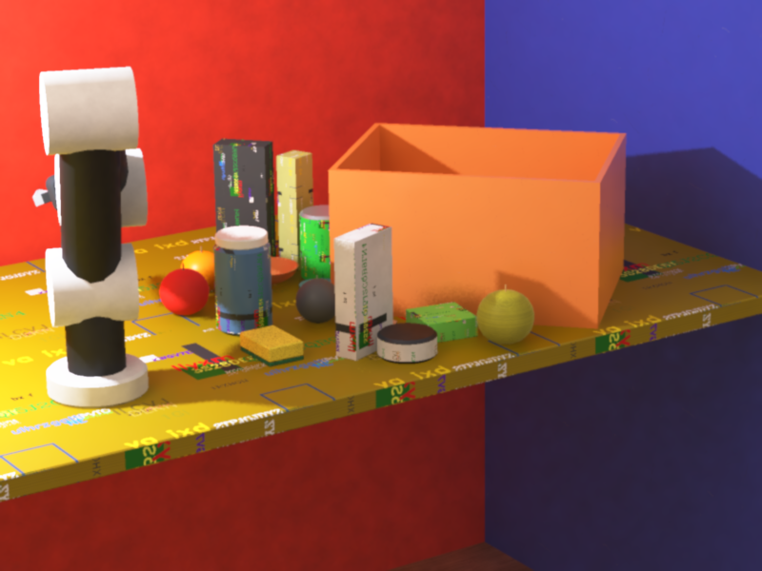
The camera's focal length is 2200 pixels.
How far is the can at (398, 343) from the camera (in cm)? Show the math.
Real size ~ 8.2 cm
Edge pixels: (377, 343), (436, 343)
Apparent size = 436 - 377 = 59 px
Depth = focal length * real size / apparent size = 2200 * 8.2 / 59 = 305.8 cm
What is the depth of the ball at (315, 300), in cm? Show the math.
Real size ~ 6.4 cm
Edge pixels: (315, 279), (315, 323)
Apparent size = 323 - 279 = 44 px
Depth = focal length * real size / apparent size = 2200 * 6.4 / 44 = 320.0 cm
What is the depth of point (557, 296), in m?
3.20
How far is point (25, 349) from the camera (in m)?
3.14
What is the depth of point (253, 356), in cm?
309.5
